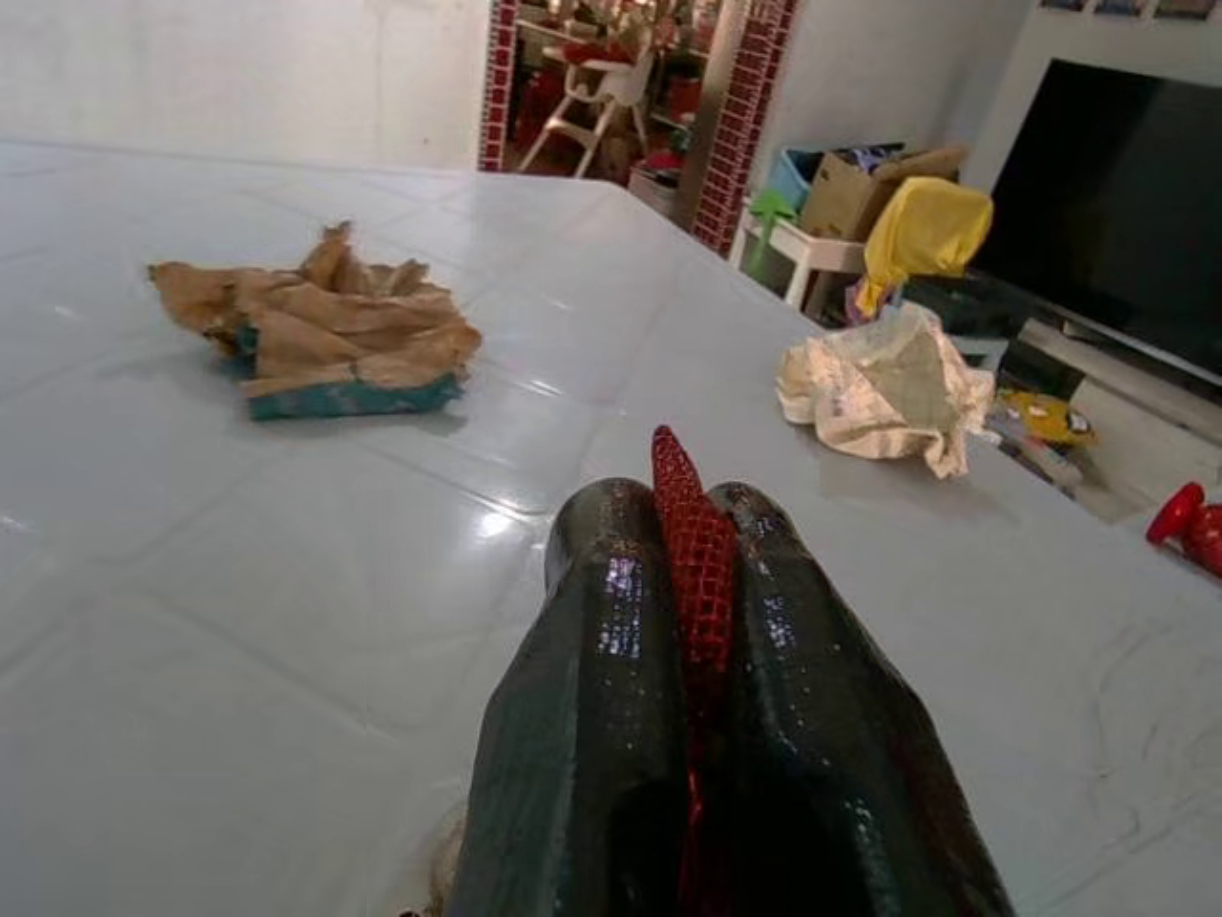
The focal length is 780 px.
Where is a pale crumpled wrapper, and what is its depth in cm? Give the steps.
Pixel: (883, 390)
Edge pixels: (783, 353), (990, 407)
Size in pixels = sqrt((990 - 783)**2 + (407 - 353)**2) = 214 px
Real size ~ 11.7 cm
Distance = focal length * real size / size in pixels = 780 * 11.7 / 214 = 42.6 cm
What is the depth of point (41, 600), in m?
0.233
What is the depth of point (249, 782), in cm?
19.7
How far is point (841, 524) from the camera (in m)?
0.363
